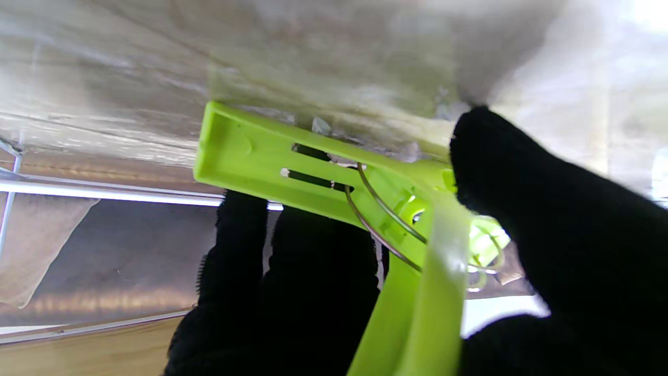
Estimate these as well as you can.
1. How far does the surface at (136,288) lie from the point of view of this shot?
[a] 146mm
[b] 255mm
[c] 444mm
c
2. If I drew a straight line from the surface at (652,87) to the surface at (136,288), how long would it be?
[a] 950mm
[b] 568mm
b
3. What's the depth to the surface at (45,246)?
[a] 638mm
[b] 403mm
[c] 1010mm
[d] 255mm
b
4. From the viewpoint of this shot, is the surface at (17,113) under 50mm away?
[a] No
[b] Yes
a
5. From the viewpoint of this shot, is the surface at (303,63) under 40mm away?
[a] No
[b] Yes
a
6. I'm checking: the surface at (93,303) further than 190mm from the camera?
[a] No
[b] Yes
b
